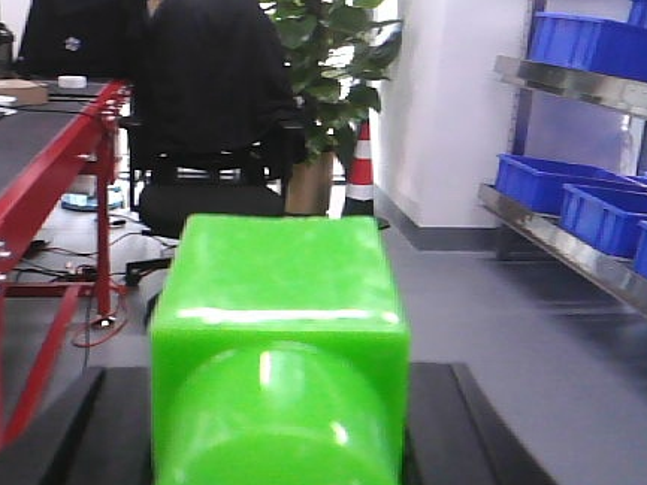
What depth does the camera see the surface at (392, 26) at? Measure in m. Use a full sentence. Looking through the camera, the surface at (392, 26) is about 3.60 metres away.
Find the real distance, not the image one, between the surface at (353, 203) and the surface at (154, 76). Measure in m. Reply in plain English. Straight-line distance, the surface at (353, 203) to the surface at (154, 76): 1.26 metres.
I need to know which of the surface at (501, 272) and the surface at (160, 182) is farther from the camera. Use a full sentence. Comparing the surface at (501, 272) with the surface at (160, 182), the object at greater depth is the surface at (501, 272).
